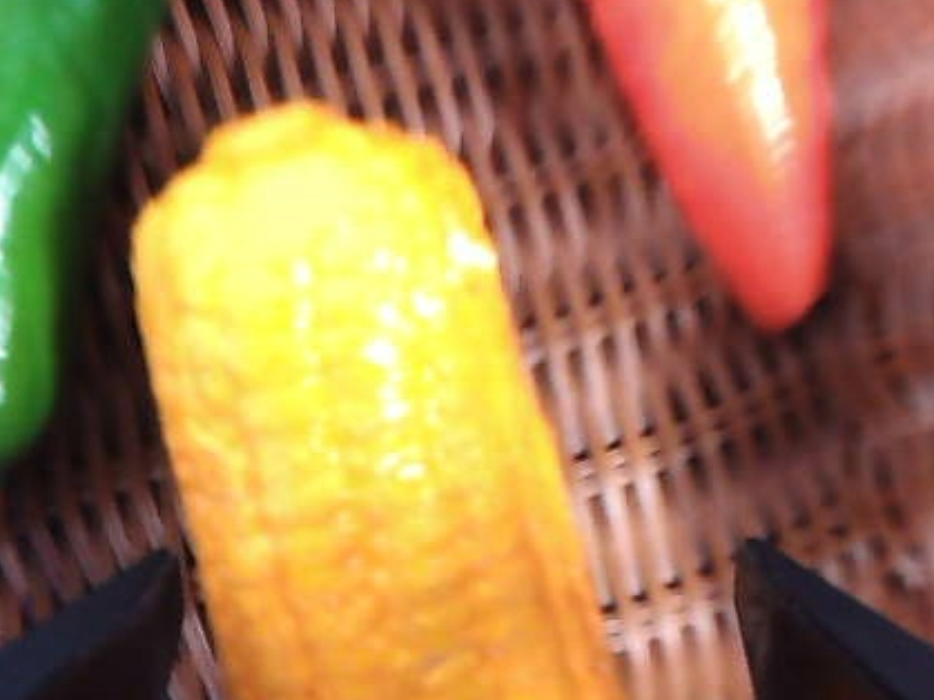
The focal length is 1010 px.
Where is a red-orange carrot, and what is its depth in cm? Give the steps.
Location: (703, 16)
Edges: (613, 71), (825, 12)
Size in the image = √((825 - 613)² + (71 - 12)²) = 220 px
Physical size ≈ 3.0 cm
Distance = focal length × physical size / size in the image = 1010 × 3.0 / 220 = 13.8 cm
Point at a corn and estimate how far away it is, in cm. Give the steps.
Location: (391, 529)
Edges: (198, 564), (560, 458)
Size in the image = √((560 - 198)² + (564 - 458)²) = 377 px
Physical size ≈ 4.5 cm
Distance = focal length × physical size / size in the image = 1010 × 4.5 / 377 = 12.1 cm
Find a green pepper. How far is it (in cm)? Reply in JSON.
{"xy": [1, 195], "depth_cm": 13.0}
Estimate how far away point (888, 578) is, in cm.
15.5
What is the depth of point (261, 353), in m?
0.111
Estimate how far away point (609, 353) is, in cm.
16.0
